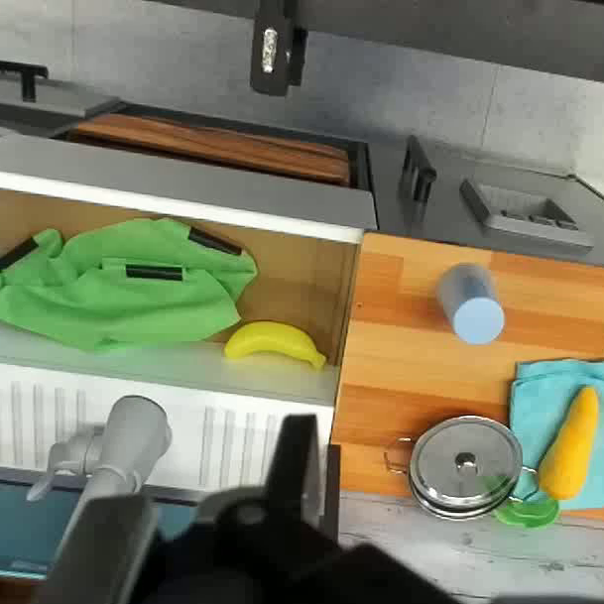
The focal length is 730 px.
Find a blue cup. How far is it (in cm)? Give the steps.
Position in the image: (470, 303)
Edge pixels: (444, 315), (495, 295)
Apparent span = sqrt((495 - 444)^2 + (315 - 295)^2) = 55 px
Physical span: about 4.1 cm
Distance from the camera = focal length * physical span / apparent span = 730 * 4.1 / 55 = 54.4 cm
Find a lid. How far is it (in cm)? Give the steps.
Position in the image: (446, 462)
Edge pixels: (408, 467), (521, 467)
Apparent span = 521 - 408 = 113 px
Physical span: about 10.1 cm
Distance from the camera = focal length * physical span / apparent span = 730 * 10.1 / 113 = 65.2 cm
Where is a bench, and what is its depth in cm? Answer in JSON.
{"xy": [603, 308], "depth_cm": 61.3}
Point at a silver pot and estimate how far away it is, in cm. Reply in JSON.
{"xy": [446, 513], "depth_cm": 66.1}
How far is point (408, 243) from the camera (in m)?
0.59
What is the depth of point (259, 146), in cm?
92.1
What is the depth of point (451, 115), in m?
1.11
